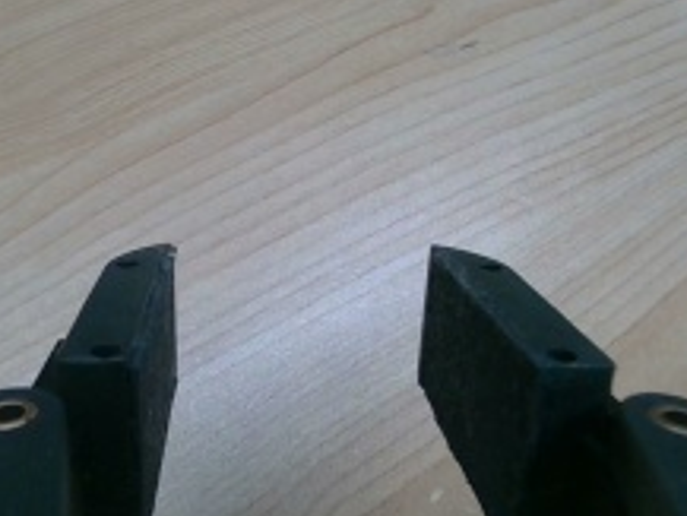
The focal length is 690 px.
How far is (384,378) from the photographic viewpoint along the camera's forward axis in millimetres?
156

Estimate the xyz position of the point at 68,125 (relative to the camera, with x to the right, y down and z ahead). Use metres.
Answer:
(-0.079, -0.038, 0.189)

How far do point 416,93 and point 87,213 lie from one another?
0.104m

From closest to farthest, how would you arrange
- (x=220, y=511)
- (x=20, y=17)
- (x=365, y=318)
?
(x=220, y=511) → (x=365, y=318) → (x=20, y=17)

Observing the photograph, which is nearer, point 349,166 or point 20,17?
point 349,166

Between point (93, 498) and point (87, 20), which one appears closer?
point (93, 498)

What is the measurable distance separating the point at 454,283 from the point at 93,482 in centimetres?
5.3

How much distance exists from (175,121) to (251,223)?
4.3 cm

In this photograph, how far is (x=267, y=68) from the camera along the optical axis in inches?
8.36

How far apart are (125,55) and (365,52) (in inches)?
2.99

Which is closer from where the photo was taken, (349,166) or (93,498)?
(93,498)

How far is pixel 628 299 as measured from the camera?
178mm

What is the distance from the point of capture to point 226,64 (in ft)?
0.692

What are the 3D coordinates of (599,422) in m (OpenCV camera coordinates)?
(0.027, 0.017, 0.077)

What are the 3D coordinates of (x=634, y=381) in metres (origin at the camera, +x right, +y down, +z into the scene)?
(0.064, 0.028, 0.164)

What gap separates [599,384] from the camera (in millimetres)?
76

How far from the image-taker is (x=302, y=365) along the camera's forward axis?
0.508 ft

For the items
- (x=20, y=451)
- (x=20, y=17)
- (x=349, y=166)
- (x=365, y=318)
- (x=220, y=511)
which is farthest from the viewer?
(x=20, y=17)

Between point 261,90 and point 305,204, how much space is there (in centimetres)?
4.6

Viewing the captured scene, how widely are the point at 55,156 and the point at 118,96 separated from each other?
0.029 m

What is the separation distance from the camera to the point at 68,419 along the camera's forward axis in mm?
69

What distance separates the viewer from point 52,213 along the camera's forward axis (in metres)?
0.170

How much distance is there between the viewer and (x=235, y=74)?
20.9 cm
